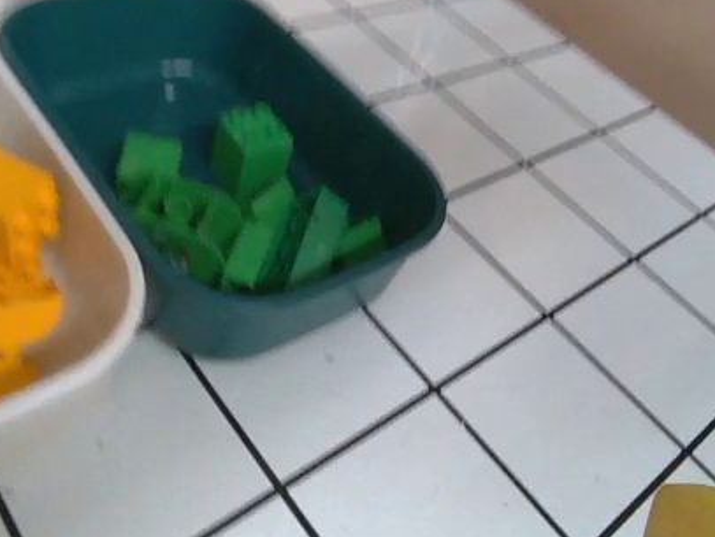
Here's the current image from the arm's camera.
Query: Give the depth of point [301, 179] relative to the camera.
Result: 42.4 centimeters
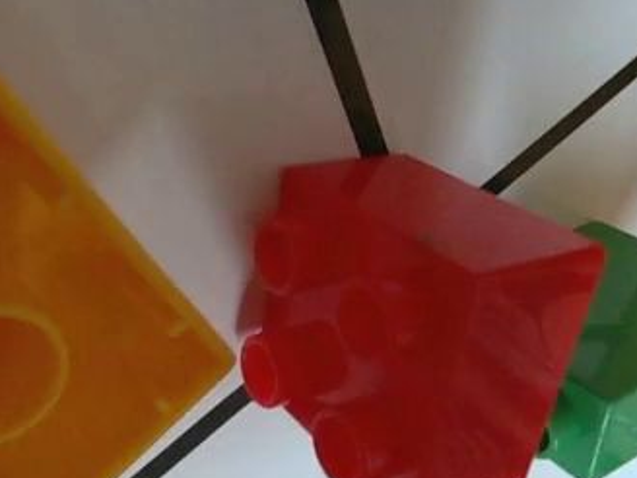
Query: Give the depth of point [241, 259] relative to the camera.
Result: 9.5 centimeters
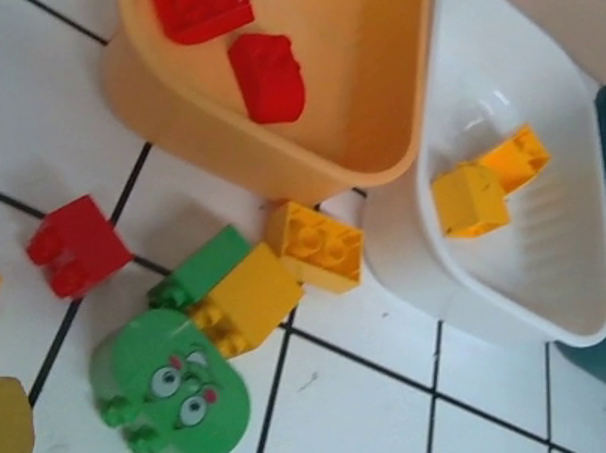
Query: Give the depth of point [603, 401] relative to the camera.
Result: 42.4 centimeters
